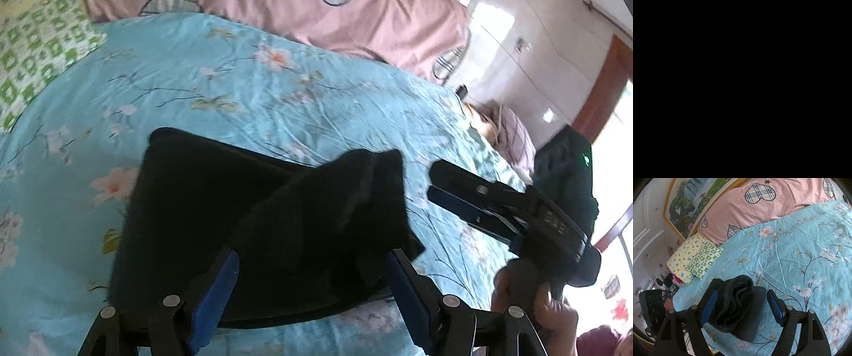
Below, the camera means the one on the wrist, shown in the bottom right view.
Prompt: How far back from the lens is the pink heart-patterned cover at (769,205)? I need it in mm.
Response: 424mm.

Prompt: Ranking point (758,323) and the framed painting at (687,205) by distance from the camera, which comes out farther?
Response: The framed painting at (687,205).

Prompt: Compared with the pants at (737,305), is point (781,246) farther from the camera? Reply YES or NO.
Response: YES.

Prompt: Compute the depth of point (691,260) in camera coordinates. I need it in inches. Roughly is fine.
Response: 28in.

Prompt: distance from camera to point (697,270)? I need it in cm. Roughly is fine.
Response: 66cm.

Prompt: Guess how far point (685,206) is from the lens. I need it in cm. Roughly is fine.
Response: 78cm.

